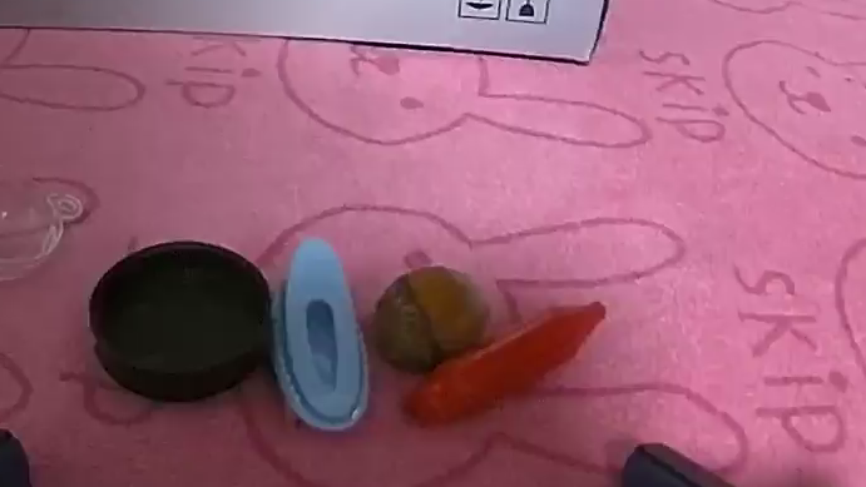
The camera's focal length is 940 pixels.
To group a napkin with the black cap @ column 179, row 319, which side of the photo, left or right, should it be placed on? left
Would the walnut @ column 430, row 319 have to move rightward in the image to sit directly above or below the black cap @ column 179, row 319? no
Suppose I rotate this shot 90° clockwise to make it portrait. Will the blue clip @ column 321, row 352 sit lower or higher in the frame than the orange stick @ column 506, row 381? higher
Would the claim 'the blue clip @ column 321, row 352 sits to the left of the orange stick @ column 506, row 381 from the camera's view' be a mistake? no
